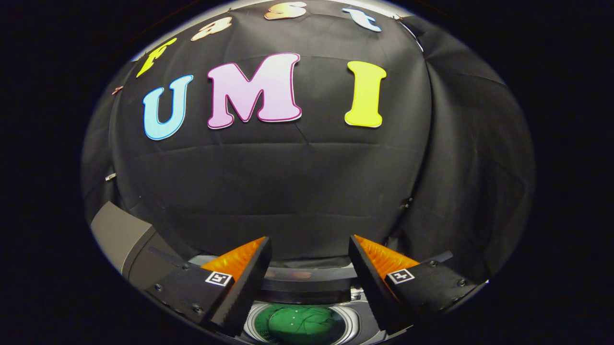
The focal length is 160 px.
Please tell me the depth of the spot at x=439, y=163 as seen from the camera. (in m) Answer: 0.535
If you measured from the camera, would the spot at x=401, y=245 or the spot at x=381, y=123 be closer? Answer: spot at x=381, y=123
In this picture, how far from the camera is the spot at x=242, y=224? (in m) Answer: 0.723
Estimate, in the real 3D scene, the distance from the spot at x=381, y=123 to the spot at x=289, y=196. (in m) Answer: 0.519
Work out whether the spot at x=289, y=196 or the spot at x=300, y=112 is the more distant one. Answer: spot at x=289, y=196
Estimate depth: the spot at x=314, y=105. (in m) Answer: 0.498
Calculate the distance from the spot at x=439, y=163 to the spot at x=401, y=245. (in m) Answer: 0.601
